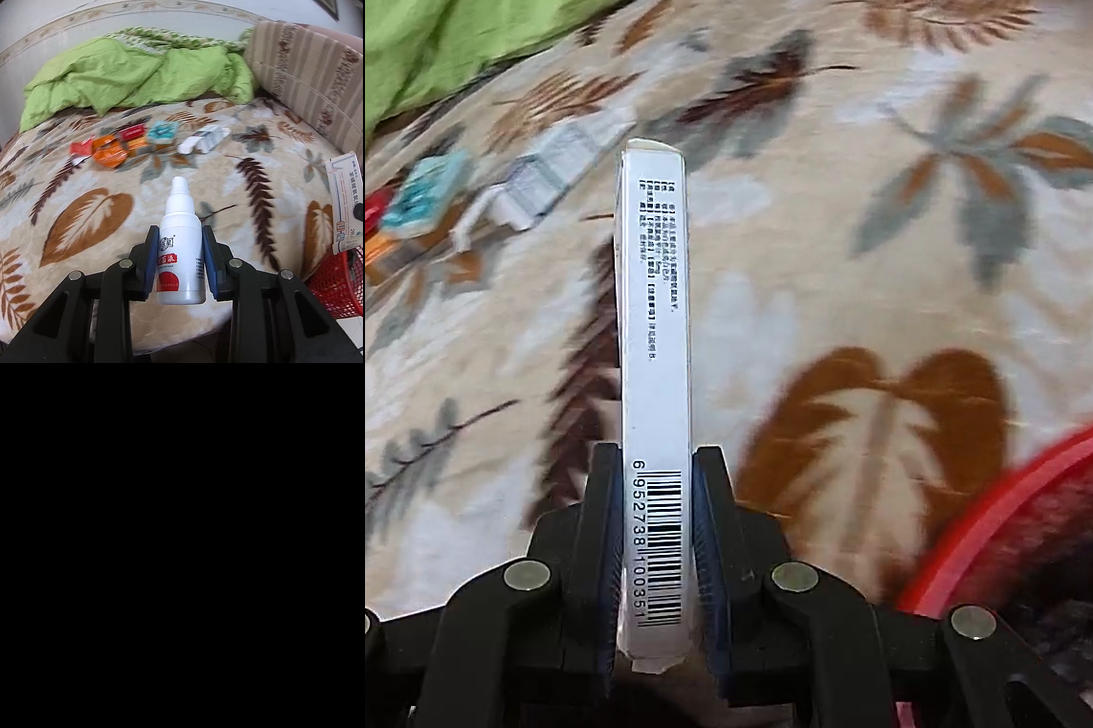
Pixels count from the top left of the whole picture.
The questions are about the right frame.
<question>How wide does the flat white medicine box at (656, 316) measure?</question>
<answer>1.3 centimeters.</answer>
